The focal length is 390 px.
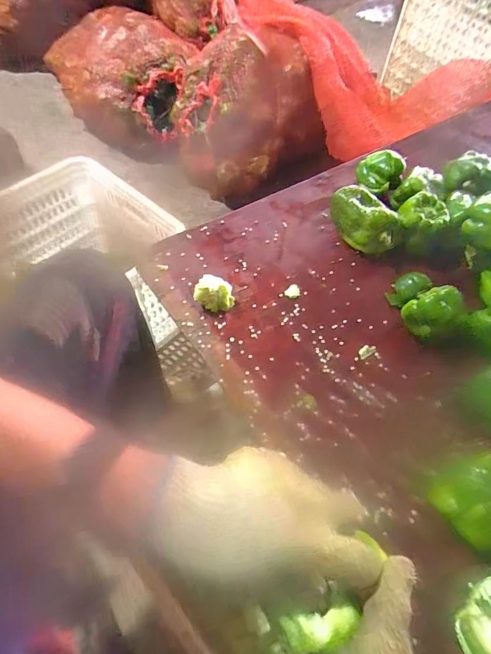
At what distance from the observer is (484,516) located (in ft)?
1.20

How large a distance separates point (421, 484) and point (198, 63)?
1.19 meters

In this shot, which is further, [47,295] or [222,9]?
[222,9]

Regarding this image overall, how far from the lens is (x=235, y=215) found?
0.65 m

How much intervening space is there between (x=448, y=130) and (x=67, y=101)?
120.5 cm

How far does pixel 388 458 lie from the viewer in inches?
17.31

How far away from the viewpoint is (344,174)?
2.285 ft

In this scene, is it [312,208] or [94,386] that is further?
[312,208]

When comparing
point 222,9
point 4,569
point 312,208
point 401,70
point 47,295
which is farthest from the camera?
point 222,9

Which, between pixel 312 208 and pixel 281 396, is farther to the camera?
pixel 312 208

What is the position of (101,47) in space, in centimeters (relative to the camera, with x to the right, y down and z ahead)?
(-46.8, -90.8, 126.0)

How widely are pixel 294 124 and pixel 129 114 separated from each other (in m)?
0.54

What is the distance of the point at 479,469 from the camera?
37.0 cm

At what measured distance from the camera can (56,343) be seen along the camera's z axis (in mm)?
376

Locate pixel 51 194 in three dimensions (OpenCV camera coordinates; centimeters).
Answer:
(-41.7, -28.5, 83.6)

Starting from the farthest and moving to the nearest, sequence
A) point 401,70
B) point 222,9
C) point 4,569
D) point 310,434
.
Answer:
1. point 222,9
2. point 401,70
3. point 310,434
4. point 4,569

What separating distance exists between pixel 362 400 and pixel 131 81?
1.22 meters

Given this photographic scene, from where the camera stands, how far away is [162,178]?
126.1 centimetres

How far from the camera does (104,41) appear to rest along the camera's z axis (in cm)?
126.1

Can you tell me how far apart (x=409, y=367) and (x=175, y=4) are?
1.50 metres

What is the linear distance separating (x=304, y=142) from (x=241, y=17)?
1.596 feet

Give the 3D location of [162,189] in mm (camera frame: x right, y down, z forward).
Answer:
(-268, -448, 1262)

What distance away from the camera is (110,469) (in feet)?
0.86
